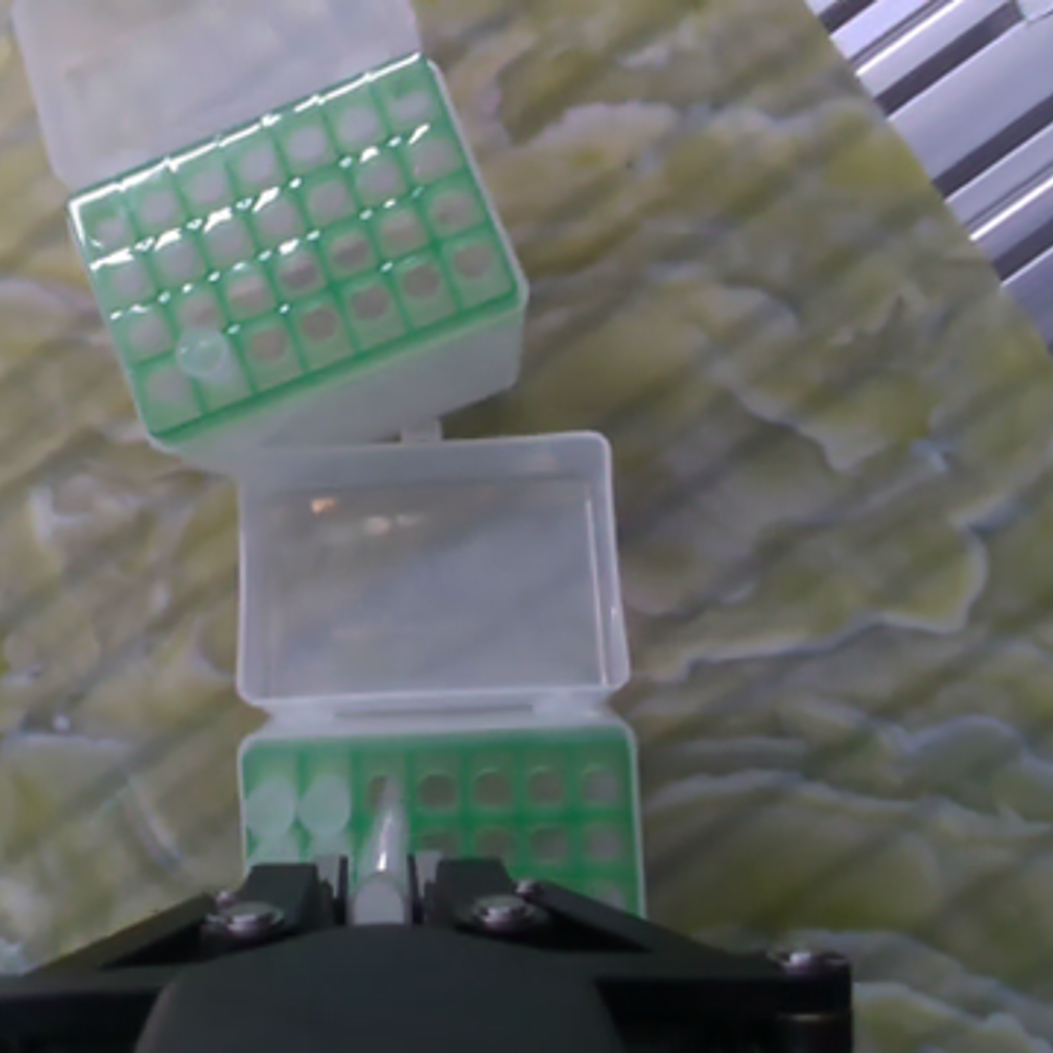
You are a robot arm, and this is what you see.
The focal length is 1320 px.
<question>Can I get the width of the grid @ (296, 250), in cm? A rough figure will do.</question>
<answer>Roughly 8 centimetres</answer>
